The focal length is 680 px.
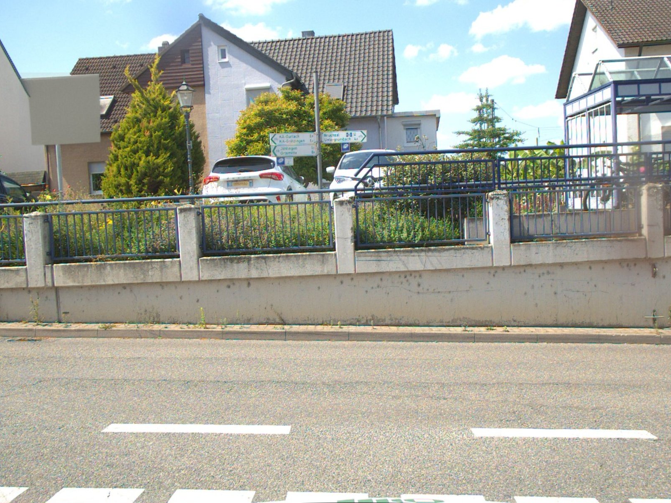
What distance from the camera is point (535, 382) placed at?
7.61 meters

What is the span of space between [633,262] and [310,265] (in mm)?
5391

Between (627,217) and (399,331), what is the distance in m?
4.36

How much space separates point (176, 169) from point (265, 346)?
59.9 ft

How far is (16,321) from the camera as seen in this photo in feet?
37.6

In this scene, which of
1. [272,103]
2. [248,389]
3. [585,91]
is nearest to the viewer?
[248,389]

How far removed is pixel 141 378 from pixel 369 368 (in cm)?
267

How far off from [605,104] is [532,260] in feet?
23.8

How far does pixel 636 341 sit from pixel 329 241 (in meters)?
5.16

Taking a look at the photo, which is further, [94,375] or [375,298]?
[375,298]

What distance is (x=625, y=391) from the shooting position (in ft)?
23.5

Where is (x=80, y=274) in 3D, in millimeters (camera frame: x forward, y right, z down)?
(11243, -4188, 361)

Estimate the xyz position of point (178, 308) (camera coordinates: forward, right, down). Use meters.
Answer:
(11.29, -2.59, 0.90)

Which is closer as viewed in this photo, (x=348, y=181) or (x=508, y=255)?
(x=508, y=255)

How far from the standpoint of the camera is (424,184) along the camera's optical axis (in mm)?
11545

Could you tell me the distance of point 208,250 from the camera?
37.2ft

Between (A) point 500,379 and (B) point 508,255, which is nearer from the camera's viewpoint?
(A) point 500,379

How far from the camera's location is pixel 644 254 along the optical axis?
1103 cm

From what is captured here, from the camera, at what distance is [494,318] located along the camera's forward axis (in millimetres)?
11187

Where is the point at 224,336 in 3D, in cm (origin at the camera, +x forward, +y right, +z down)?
(1077, -175, 129)

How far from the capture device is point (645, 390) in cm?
718

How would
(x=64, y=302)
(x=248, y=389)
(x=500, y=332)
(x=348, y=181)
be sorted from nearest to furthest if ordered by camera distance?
1. (x=248, y=389)
2. (x=500, y=332)
3. (x=64, y=302)
4. (x=348, y=181)

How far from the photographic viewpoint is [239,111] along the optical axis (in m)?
31.4
